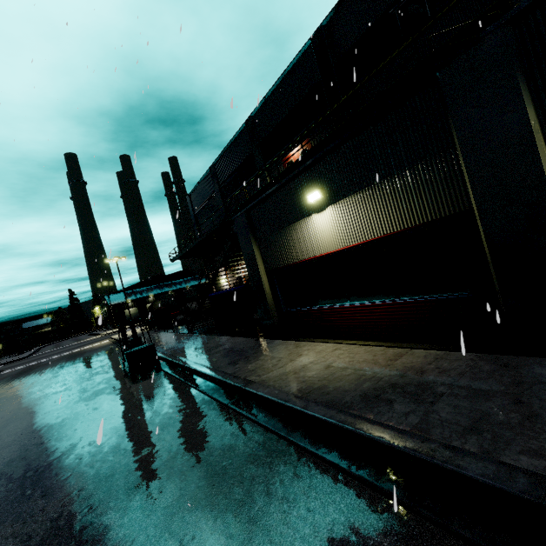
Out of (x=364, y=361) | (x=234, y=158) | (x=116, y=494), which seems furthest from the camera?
(x=234, y=158)

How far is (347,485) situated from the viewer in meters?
3.12

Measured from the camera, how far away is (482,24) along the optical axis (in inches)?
405

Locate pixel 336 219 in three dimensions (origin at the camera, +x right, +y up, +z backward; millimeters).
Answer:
(1679, 1435, -7444)

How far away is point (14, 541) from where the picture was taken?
362 centimetres

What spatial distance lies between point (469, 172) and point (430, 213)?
984 mm

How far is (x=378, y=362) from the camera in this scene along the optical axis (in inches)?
221

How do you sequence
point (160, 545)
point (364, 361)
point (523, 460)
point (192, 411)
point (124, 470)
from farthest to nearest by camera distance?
point (192, 411) > point (364, 361) > point (124, 470) > point (160, 545) > point (523, 460)

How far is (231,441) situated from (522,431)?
3880 millimetres

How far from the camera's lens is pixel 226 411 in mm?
5804

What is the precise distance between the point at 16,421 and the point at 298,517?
445 inches

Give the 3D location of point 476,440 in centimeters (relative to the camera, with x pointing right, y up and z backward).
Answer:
(212, -175, -293)

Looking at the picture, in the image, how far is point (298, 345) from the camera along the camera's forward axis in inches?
331

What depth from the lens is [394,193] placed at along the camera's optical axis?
6044 mm

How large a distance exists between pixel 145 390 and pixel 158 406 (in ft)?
6.79

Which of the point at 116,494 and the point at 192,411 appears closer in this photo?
the point at 116,494

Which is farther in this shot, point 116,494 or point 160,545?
point 116,494

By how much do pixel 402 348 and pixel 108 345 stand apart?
100 feet

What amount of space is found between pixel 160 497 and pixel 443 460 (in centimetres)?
353

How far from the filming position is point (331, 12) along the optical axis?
14697 mm

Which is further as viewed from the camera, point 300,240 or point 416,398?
point 300,240

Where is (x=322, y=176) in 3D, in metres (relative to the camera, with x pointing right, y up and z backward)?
(1.32, 2.62, -7.51)

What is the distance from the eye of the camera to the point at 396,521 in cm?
257
